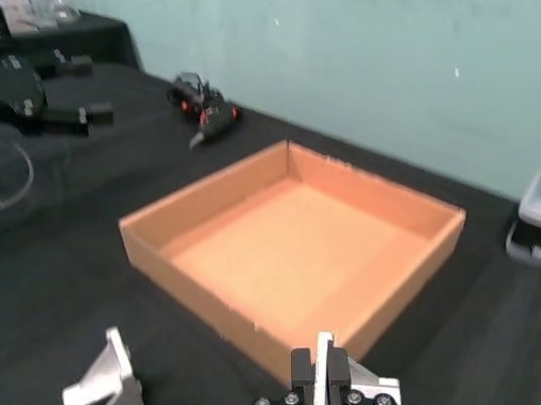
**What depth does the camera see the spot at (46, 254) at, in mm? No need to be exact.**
365 mm

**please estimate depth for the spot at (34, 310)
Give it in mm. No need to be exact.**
313 mm

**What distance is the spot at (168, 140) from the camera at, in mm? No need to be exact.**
557 mm

